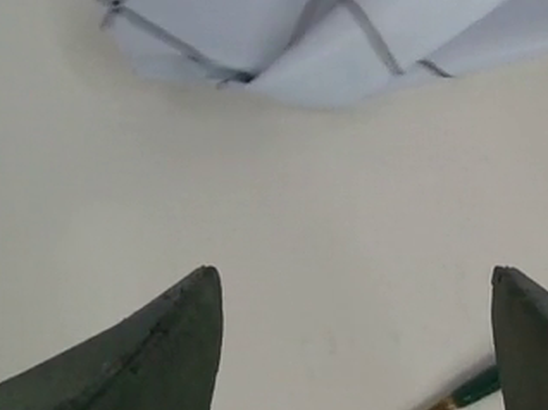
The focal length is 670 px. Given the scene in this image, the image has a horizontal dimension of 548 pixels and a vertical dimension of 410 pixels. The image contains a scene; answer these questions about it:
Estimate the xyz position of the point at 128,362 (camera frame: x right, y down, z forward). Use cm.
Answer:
(-2.0, 2.2, 9.6)

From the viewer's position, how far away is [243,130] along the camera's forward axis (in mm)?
385

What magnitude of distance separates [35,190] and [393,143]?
0.214 metres

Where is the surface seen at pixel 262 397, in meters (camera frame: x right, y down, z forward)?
(-0.005, 0.103, 0.364)

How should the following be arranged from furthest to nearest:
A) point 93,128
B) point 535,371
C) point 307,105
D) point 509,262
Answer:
point 93,128 > point 307,105 > point 509,262 > point 535,371

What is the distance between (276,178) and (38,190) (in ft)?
0.478

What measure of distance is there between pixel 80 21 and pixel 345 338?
9.76 inches

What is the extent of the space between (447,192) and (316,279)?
3.33 inches

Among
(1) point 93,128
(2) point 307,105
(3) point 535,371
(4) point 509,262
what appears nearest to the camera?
(3) point 535,371

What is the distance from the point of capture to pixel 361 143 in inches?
14.34

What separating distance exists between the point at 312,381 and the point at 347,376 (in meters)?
0.019

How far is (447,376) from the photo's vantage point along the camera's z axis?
338 mm

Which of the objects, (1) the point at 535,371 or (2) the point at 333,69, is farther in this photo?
(2) the point at 333,69

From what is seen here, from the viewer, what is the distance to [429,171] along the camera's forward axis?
1.153 feet

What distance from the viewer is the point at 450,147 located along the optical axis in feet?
1.148

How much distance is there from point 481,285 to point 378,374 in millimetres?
72

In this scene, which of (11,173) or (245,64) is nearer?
(245,64)

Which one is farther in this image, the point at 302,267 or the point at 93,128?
the point at 93,128

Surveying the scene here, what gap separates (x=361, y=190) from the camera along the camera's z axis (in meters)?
0.362

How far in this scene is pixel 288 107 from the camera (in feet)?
1.242

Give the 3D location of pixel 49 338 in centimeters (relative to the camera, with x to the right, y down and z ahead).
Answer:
(-12.7, 7.6, 40.4)

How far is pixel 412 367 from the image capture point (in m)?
0.343

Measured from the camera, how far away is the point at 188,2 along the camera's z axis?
36.9 cm
